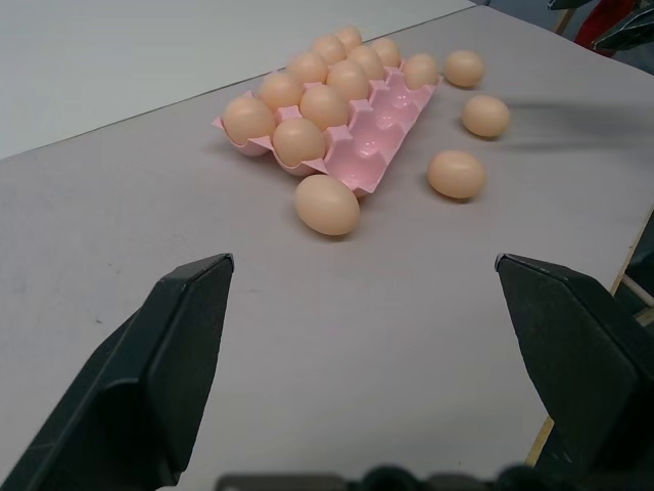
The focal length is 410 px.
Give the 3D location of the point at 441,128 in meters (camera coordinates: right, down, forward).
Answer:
(0.115, -0.119, 0.400)

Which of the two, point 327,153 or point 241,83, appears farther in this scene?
point 241,83

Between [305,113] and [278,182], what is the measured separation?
0.193 feet

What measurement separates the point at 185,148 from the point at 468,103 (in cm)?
26.7

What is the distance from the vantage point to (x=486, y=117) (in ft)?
1.24

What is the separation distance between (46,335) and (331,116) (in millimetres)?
236

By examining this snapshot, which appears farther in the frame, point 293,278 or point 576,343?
point 293,278

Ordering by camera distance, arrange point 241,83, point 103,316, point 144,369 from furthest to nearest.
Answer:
point 241,83 > point 103,316 > point 144,369

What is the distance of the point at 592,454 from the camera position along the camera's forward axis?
0.07 m

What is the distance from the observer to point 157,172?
296 millimetres

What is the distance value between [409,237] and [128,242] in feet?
0.61

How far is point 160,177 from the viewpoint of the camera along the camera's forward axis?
0.958ft

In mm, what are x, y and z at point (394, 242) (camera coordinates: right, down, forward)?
(47, -3, 282)

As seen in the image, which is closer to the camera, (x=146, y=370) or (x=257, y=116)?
(x=146, y=370)

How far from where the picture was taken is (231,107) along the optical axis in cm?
29.1

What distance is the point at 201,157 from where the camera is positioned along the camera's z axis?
31.5 centimetres

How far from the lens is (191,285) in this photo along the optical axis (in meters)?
0.07

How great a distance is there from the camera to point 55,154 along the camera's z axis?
11.54 inches

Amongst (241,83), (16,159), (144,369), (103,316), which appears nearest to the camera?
(144,369)

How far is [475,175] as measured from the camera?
307mm

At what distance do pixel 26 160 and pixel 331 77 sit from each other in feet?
0.80

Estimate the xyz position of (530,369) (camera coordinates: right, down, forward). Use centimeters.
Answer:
(4.5, 2.7, 8.8)

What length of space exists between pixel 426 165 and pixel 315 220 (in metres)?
0.14
